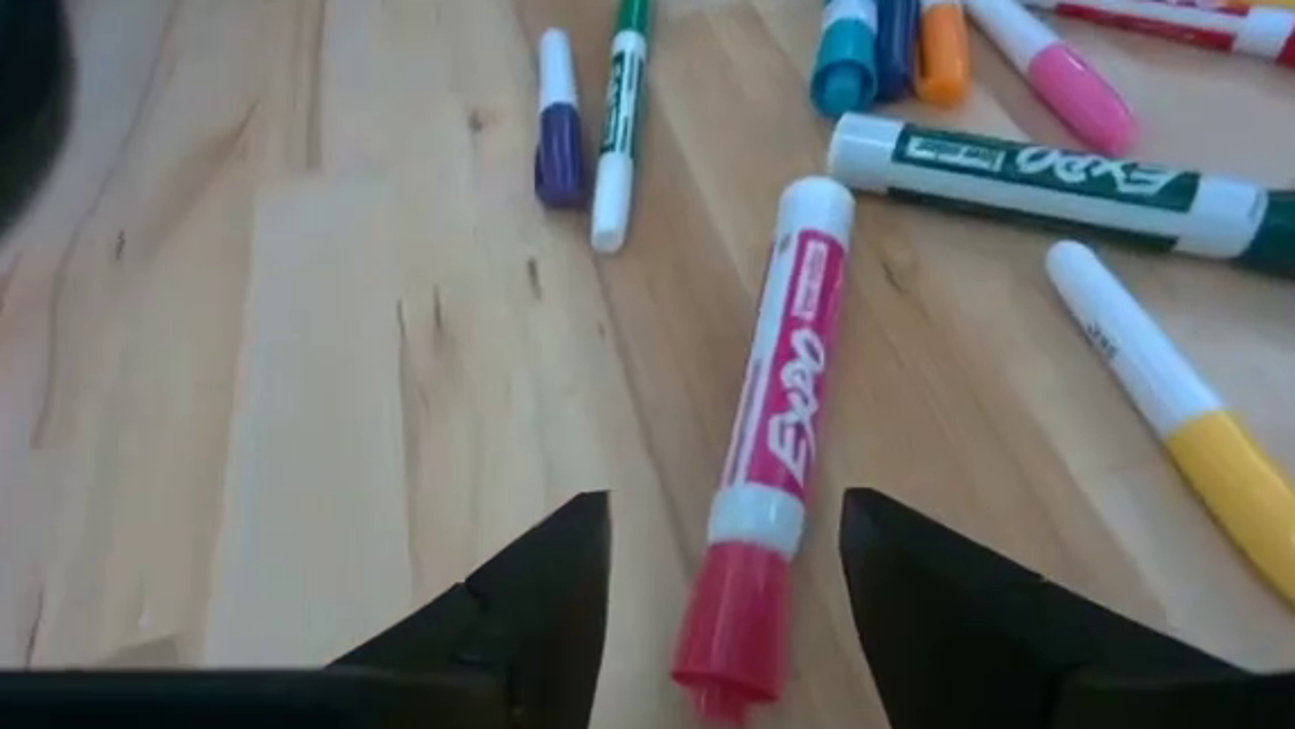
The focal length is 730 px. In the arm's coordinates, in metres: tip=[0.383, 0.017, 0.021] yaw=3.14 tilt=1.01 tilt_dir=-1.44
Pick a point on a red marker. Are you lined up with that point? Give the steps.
Red marker: pixel (770, 438)
Going straight down, the gripper lands at: (747, 571)
Gap right in the picture ≈ 0.006 m
Gap up in the picture ≈ 0.025 m
Picture right, in the arm's axes = (cos(yaw), sin(yaw)) = (cos(3.14), sin(3.14)) = (-1.000, 0.002)
Picture up, in the arm's axes = (-sin(yaw), cos(yaw)) = (-0.002, -1.000)
Move = gap right × picture right + gap up × picture up = 0.006 × (-1.000, 0.002) + 0.025 × (-0.002, -1.000) = (-0.006, -0.025) m
Goal = tip + move = (0.383, 0.017) + (-0.006, -0.025) = (0.377, -0.008) m
Distance to move = √((-0.006)² + (-0.025)²) = 0.026 m
Lined up (within 0.02 m)? 0.026 ≥ 0.02, so no
